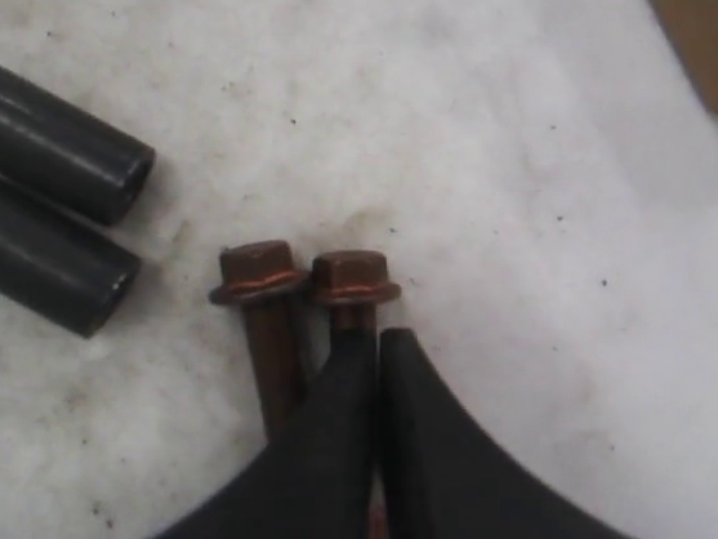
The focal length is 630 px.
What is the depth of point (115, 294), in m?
0.119
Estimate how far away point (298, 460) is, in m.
0.075
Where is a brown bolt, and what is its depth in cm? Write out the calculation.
Pixel: (352, 281)
Opposite edges: (316, 302), (390, 281)
Size in pixels = √((390 - 316)² + (302 - 281)²) = 77 px
Physical size ≈ 1.6 cm
Distance from the camera = focal length · physical size / size in pixels = 630 · 1.6 / 77 = 13.1 cm
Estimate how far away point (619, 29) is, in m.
0.159
